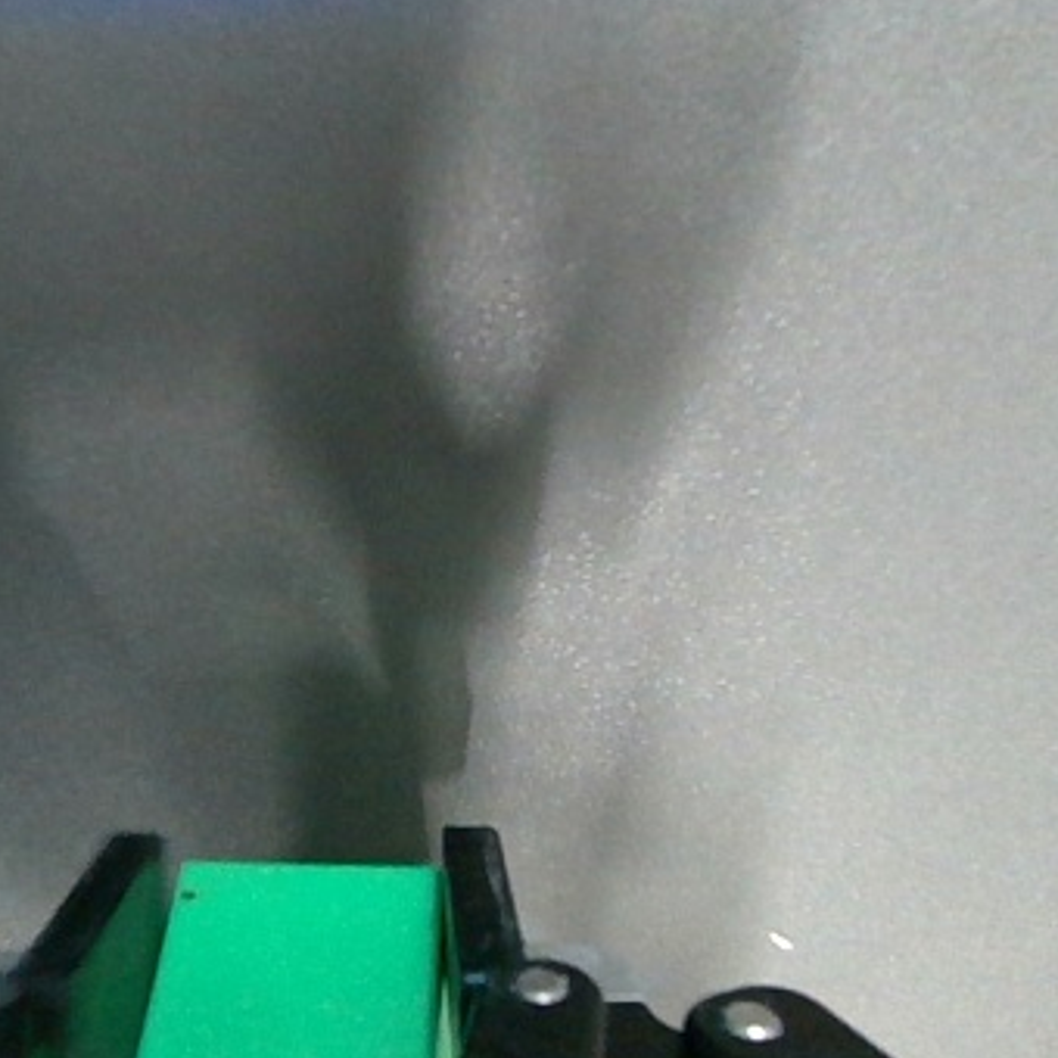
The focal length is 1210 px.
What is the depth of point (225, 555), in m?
0.15
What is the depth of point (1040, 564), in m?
0.15
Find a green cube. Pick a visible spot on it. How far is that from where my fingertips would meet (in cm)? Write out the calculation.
Where the fingertips would meet: pixel (301, 948), depth ≈ 16.4 cm
Green cube: pixel (287, 1053), depth ≈ 12.7 cm
Forward = object depth - fingertip depth = 12.7 - 16.4 = -3.7 cm
Right of the fingertips ≈ 0.1 cm
Down from the fingertips ≈ -0.3 cm
Distance = sqrt(forward^2 + right^2 + down^2) = sqrt((-3.7)^2 + 0.1^2 + (-0.3)^2) = 3.7 cm
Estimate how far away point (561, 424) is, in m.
0.14
